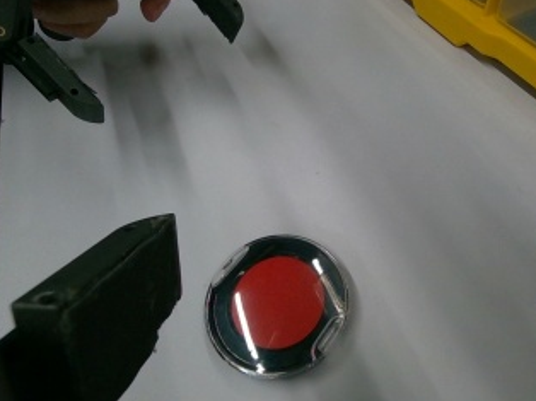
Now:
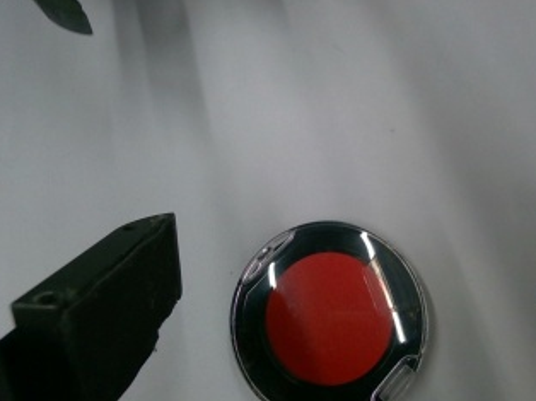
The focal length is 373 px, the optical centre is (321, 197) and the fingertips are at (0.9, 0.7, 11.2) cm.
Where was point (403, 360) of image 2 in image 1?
[331, 322]
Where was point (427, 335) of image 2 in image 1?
[348, 303]
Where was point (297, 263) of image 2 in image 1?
[253, 268]
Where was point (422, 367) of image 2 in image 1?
[347, 328]
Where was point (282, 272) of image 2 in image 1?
[242, 275]
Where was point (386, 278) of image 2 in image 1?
[319, 270]
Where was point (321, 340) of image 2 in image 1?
[272, 319]
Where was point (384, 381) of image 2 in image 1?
[319, 337]
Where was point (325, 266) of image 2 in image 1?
[274, 267]
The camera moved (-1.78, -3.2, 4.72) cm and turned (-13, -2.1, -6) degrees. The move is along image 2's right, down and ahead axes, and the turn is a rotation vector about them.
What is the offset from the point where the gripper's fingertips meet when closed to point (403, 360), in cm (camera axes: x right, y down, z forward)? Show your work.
In image 1: (331, 322)
Lens distortion: small
Without the rotation = (331, 322) rotated by (13, 2.1, 6) degrees = (336, 234)
Disparity in y = 234 - 360 = -126 px
Pixels from centre = 234 - 197 = 37 px
Depth = (focal length × move down - pixels from centre × move ahead) / disparity = (373 × (-3.2) - 37 × 4.72) / (-126) = (-1193.6 - 174.64) / (-126) = -1368.24 / (-126) = 10.9 cm
Right of the camera = (x - centre x) × depth / focal length = (403 - 321) × 10.9 / 373 = 2.4 cm
Down from the camera = (y - centre y) × depth / focal length = (360 - 197) × 10.9 / 373 = 4.8 cm
From the fingertips = (right, down, depth) - fingertips = (2.4, 4.8, 10.9) - (0.9, 0.7, 11.2) = (1.5, 4.1, -0.3) cm
Would closing now pinch that exact spot? no
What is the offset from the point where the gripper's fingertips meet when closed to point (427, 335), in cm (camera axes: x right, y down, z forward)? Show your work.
In image 1: (348, 303)
Lens distortion: small
Without the rotation = (348, 303) rotated by (13, 2.1, 6) degrees = (354, 219)
Disparity in y = 219 - 335 = -116 px
Pixels from centre = 219 - 197 = 22 px
Depth = (focal length × move down - pixels from centre × move ahead) / disparity = (373 × (-3.2) - 22 × 4.72) / (-116) = (-1193.6 - 103.84) / (-116) = -1297.44 / (-116) = 11.2 cm
Right of the camera = (x - centre x) × depth / focal length = (427 - 321) × 11.2 / 373 = 3.2 cm
Down from the camera = (y - centre y) × depth / focal length = (335 - 197) × 11.2 / 373 = 4.1 cm
From the fingertips = (right, down, depth) - fingertips = (3.2, 4.1, 11.2) - (0.9, 0.7, 11.2) = (2.3, 3.4, 0.0) cm
Would closing now pinch that exact spot? no
